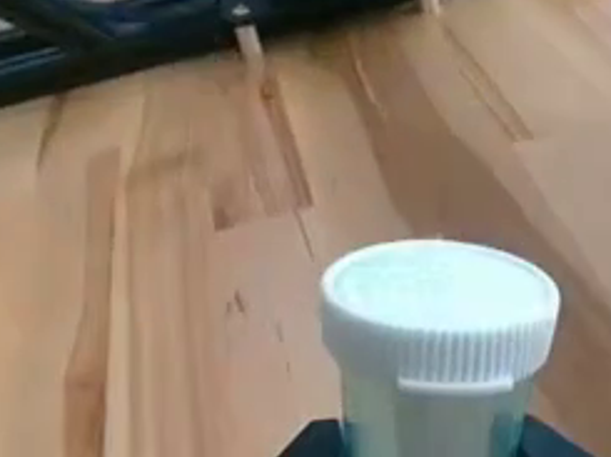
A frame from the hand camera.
What's the actual width across the white cap at 442,308 in inches? Format: JSON
=> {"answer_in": 1.0}
What depth does the camera see the white cap at 442,308 at in inches? Format: JSON
=> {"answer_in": 3.5}
